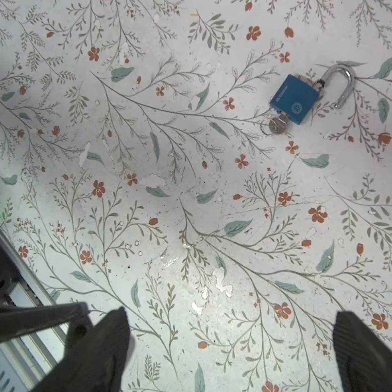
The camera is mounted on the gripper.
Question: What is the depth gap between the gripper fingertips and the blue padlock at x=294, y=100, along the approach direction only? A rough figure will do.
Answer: Estimated 21 cm.

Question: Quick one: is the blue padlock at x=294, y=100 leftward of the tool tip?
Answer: No.

